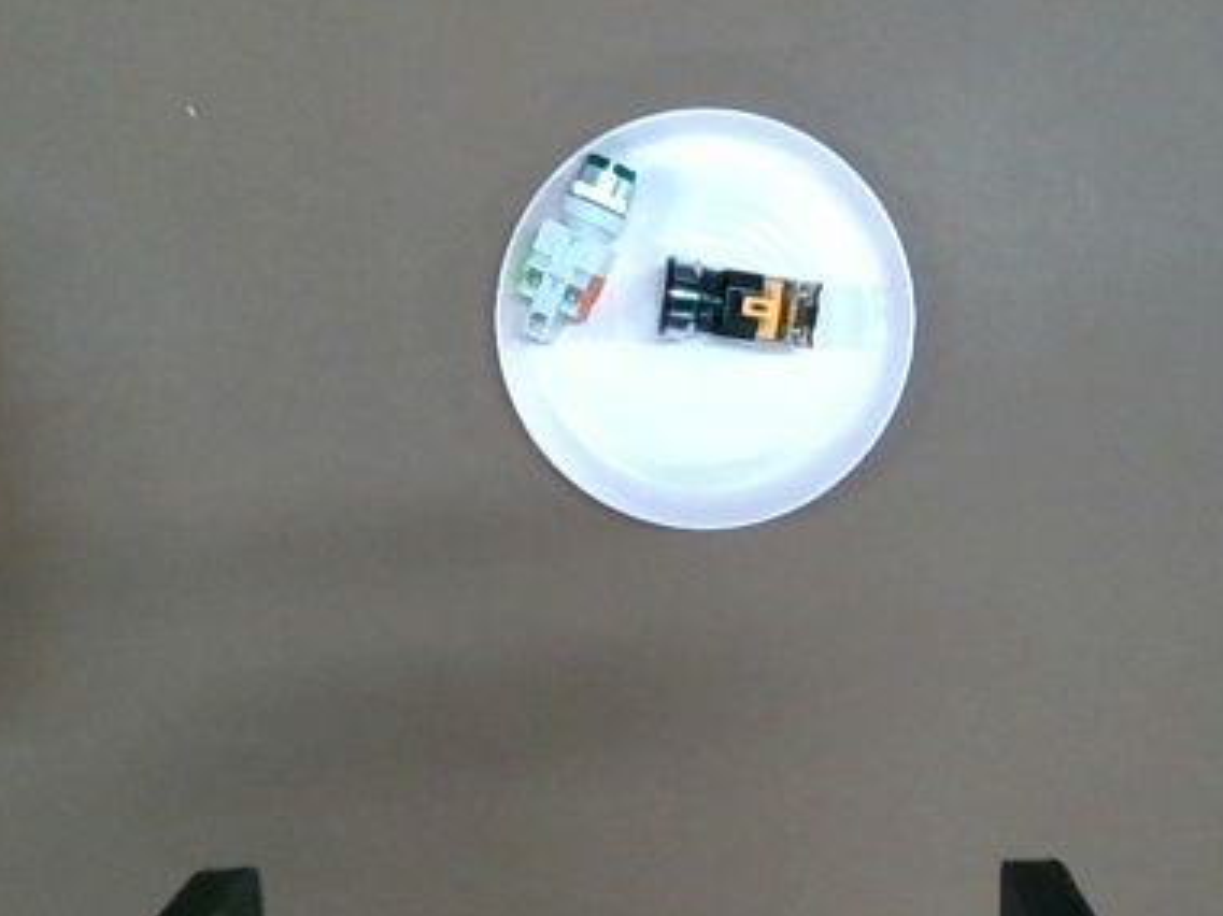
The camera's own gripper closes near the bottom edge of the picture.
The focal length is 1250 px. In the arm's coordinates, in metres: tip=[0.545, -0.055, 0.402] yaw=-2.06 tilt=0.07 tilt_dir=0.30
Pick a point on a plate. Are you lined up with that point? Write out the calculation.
Plate: at (698, 466)
Spot straight below the gripper: (723, 505)
Offset right in the image ≈ -0.011 m
Offset up in the image ≈ 0.017 m
Image right, in the arm's axes = (cos(yaw), sin(yaw)) = (cos(-2.06), sin(-2.06)) = (-0.470, -0.883)
Image up, in the arm's axes = (-sin(yaw), cos(yaw)) = (0.883, -0.470)
Move = offset right × image right + offset up × image up = -0.011 × (-0.470, -0.883) + 0.017 × (0.883, -0.470) = (0.020, 0.002) m
New position = tip + move = (0.545, -0.055) + (0.020, 0.002) = (0.565, -0.053) m
Distance to move = √(0.020² + 0.002²) = 0.02010 m
Lined up (within 0.02 m)? 0.02010 ≥ 0.02, so no
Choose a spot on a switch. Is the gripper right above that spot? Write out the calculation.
Switch: at (740, 308)
Spot straight below the gripper: (723, 505)
Offset right in the image ≈ 0.009 m
Offset up in the image ≈ 0.087 m
Image right, in the arm's axes = (cos(yaw), sin(yaw)) = (cos(-2.06), sin(-2.06)) = (-0.470, -0.883)
Image up, in the arm's axes = (-sin(yaw), cos(yaw)) = (0.883, -0.470)
Move = offset right × image right + offset up × image up = 0.009 × (-0.470, -0.883) + 0.087 × (0.883, -0.470) = (0.073, -0.049) m
New position = tip + move = (0.545, -0.055) + (0.073, -0.049) = (0.618, -0.104) m
Distance to move = √(0.073² + (-0.049)²) = 0.088 m
Lined up (within 0.02 m)? 0.088 ≥ 0.02, so no
